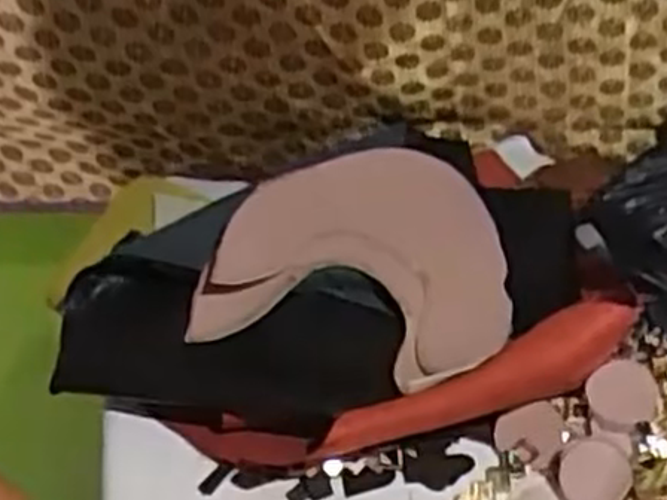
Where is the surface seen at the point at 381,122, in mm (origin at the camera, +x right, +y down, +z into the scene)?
(32, -86, 665)

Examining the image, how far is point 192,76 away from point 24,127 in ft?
0.48

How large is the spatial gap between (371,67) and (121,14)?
157mm

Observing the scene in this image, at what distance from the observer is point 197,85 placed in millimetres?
627

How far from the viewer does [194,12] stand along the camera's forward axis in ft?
1.91

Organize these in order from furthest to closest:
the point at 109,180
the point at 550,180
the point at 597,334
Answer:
1. the point at 109,180
2. the point at 550,180
3. the point at 597,334

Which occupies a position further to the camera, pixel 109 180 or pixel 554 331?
pixel 109 180

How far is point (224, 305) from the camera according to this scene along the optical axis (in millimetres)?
540

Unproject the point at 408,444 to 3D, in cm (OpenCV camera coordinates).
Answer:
(3.9, 10.2, 52.0)

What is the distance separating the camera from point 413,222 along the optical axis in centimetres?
58.1

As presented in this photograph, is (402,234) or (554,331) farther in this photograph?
(402,234)

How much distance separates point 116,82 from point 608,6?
30.5cm

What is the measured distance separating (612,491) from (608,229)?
5.91 inches

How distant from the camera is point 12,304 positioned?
879 mm

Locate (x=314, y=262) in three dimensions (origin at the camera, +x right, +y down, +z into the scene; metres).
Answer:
(-0.011, 0.007, 0.560)

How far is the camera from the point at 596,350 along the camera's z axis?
1.643 ft

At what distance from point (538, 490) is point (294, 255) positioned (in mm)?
179

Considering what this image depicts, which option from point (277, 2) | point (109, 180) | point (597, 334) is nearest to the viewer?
point (597, 334)

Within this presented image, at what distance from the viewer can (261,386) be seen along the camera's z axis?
515 millimetres

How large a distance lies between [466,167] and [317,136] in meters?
0.11

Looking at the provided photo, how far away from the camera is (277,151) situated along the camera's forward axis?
0.69m

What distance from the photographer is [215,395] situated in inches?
20.26
